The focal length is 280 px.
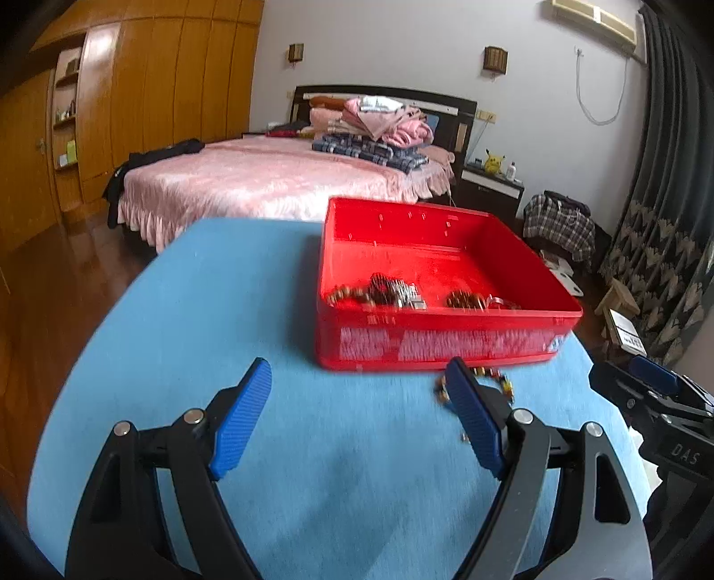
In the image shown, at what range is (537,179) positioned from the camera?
1767mm

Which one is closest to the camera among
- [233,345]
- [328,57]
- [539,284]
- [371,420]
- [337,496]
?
[337,496]

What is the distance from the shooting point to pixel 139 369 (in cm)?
17.0

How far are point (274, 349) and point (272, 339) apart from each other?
0.037ft

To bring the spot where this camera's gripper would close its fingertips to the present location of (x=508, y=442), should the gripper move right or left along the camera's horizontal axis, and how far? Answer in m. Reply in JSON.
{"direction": "right", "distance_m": 0.042}

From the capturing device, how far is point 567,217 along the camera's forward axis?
5.086 ft

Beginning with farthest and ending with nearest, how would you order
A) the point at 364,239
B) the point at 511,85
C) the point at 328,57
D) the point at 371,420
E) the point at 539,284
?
the point at 328,57 → the point at 511,85 → the point at 364,239 → the point at 539,284 → the point at 371,420

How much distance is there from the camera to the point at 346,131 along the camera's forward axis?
1268 millimetres

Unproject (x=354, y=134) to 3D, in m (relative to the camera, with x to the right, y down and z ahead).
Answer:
(-0.020, -0.821, 1.253)

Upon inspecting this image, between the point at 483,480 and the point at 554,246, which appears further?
the point at 554,246

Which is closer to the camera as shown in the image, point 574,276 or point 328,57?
point 574,276

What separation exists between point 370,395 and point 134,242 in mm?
2048

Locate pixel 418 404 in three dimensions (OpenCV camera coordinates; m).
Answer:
(0.045, 0.083, 0.189)

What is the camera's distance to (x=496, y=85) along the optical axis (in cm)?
154.4

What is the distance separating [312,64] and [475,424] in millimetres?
3311

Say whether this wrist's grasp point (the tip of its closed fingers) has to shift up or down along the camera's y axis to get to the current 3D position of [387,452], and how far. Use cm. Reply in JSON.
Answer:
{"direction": "down", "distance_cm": 6.9}

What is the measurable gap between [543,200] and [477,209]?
542 mm

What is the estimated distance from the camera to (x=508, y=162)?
164.5cm

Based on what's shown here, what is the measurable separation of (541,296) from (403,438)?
0.22m

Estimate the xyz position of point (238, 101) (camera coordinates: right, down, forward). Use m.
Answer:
(-1.517, -2.434, 2.601)

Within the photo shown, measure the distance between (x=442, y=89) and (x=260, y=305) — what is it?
2.46m

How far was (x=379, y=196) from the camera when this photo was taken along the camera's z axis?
3.507 ft

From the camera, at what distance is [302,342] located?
0.741 feet

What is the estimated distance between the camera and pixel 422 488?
136mm

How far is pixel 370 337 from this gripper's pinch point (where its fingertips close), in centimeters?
5.2

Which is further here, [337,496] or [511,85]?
[511,85]

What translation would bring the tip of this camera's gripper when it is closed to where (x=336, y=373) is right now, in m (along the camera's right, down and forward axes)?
(-0.017, 0.027, 0.074)
